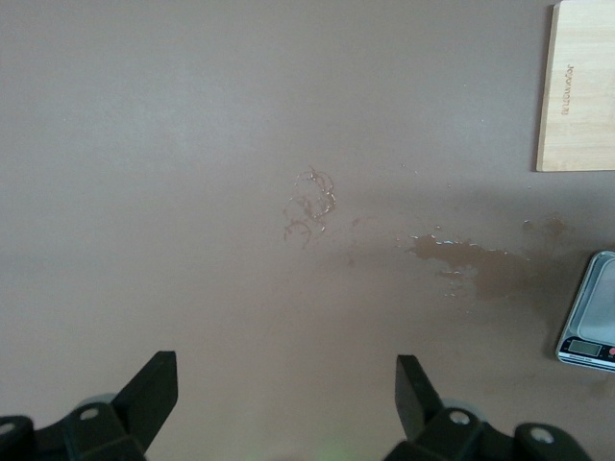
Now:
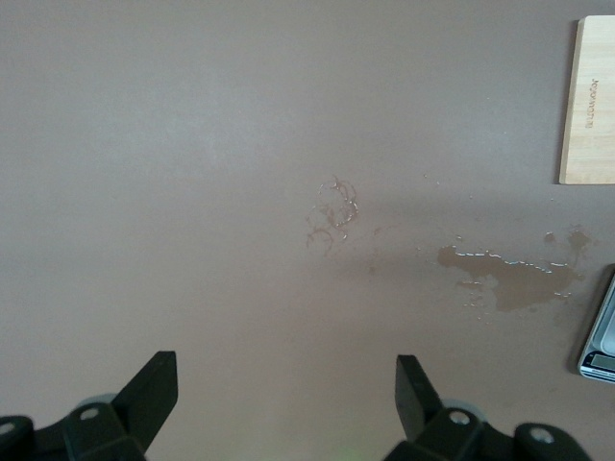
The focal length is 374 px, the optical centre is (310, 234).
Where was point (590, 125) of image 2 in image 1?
[566, 111]
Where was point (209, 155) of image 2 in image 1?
[181, 146]
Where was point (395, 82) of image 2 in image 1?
[371, 69]
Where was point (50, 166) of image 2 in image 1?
[11, 161]
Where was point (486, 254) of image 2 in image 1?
[465, 242]
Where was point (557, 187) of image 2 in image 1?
[535, 175]
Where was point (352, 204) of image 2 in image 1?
[329, 195]
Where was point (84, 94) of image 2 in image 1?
[44, 84]
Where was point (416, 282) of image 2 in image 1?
[396, 273]
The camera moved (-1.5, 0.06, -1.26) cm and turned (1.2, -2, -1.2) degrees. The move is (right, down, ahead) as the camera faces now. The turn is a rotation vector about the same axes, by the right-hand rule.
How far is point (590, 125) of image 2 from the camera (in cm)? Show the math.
Same point in image 1: (566, 111)
Lens distortion: small
With the camera's turn undone = (566, 111) rotated by (-1.2, 2, 1.2) degrees = (586, 122)
Parallax in x = 586 - 590 = -4 px, too small to triangulate
Depth ≈ 56.2 cm
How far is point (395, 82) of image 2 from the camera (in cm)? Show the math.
Same point in image 1: (371, 69)
Lens distortion: small
With the camera's turn undone = (371, 69) rotated by (-1.2, 2, 1.2) degrees = (387, 79)
Parallax in x = 387 - 395 = -8 px, too small to triangulate
Depth ≈ 56.4 cm
